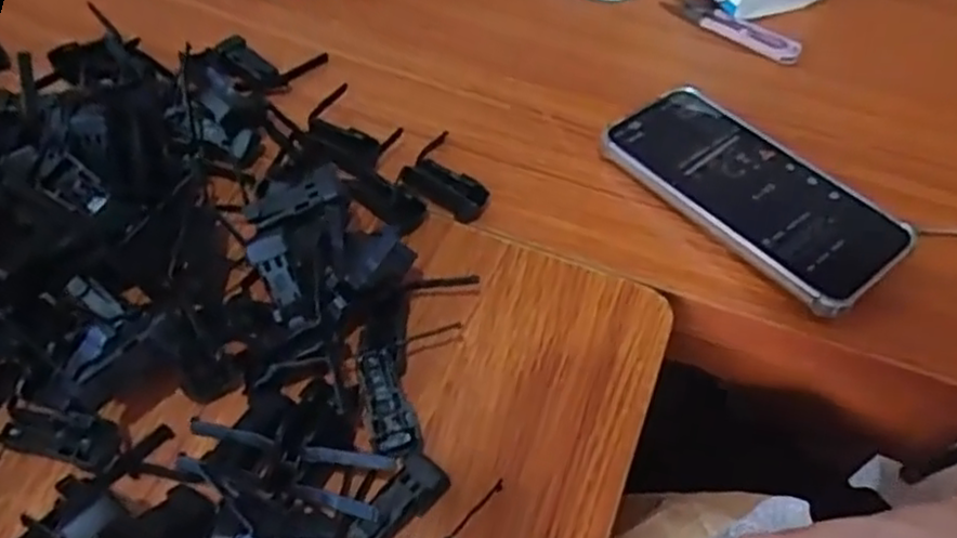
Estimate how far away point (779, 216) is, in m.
0.428
